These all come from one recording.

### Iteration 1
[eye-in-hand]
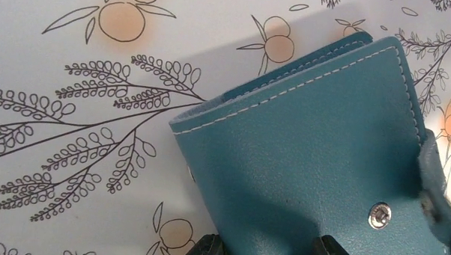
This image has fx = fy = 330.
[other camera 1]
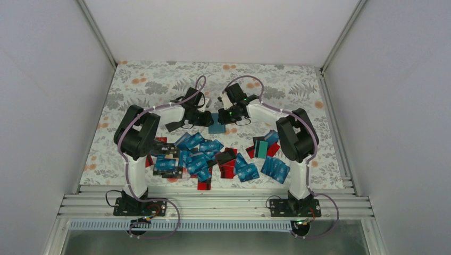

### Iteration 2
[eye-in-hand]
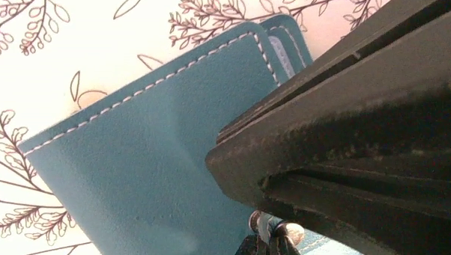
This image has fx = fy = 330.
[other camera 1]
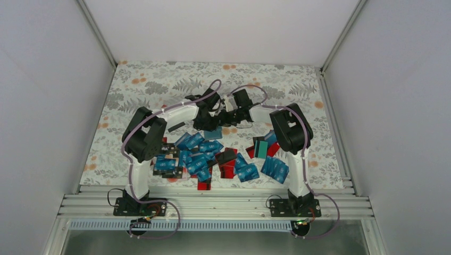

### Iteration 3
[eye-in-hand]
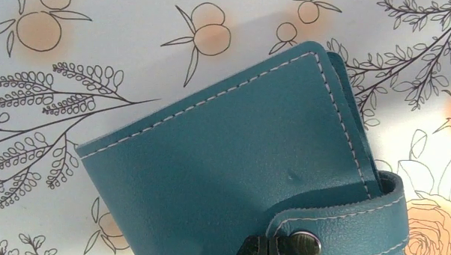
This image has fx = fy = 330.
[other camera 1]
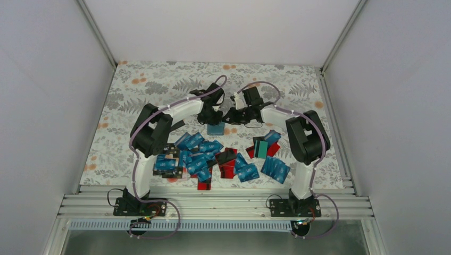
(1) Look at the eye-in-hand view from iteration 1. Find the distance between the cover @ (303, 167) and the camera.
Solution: Around 9 cm.
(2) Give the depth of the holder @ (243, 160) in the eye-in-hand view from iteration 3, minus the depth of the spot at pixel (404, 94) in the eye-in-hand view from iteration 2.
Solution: 5 cm.
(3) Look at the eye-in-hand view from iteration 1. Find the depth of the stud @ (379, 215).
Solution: Around 10 cm.
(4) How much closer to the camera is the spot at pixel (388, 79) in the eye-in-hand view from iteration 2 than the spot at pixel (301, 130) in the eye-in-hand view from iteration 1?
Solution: 5 cm.
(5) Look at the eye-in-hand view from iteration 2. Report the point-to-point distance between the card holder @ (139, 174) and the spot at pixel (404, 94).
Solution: Around 7 cm.
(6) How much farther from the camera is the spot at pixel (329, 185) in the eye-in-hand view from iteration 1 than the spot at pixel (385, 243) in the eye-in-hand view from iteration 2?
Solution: 3 cm.
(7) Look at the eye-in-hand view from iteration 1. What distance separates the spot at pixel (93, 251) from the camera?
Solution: Around 9 cm.
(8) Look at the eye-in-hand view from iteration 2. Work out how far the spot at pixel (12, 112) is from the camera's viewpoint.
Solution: Around 10 cm.
